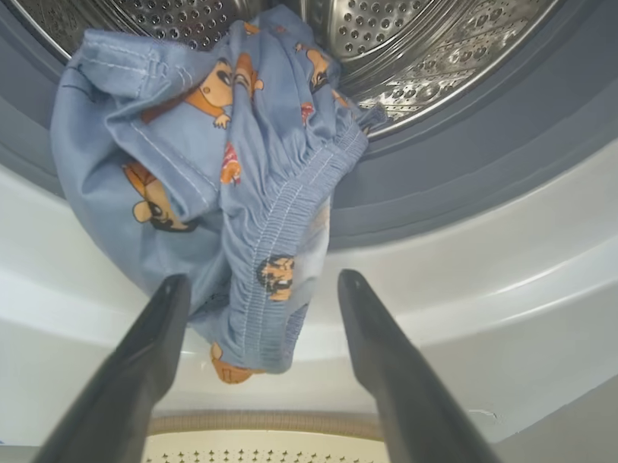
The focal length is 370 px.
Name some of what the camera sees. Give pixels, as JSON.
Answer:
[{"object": "grey-blue rubber ring", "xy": [471, 141]}, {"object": "perforated steel drum", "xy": [434, 11]}]

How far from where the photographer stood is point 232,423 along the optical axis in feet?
0.903

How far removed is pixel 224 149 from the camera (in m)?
0.142

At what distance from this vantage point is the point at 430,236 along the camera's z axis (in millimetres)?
194

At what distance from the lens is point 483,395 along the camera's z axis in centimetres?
26.3

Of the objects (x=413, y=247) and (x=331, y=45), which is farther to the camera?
(x=331, y=45)

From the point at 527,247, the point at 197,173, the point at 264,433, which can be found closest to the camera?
the point at 197,173

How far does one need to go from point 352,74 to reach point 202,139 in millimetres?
340

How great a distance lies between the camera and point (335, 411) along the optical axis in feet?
0.903

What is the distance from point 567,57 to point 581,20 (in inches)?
0.65

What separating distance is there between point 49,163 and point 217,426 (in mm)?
219

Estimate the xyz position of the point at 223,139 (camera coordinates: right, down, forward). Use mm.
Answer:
(-34, -37, 144)

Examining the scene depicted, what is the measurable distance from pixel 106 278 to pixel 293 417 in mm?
171

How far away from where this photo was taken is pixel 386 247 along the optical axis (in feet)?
0.639

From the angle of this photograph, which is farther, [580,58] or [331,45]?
[331,45]

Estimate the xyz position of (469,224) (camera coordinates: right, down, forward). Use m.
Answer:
(0.078, -0.004, 0.190)

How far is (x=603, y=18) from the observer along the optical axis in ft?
0.527

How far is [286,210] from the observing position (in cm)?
14.4
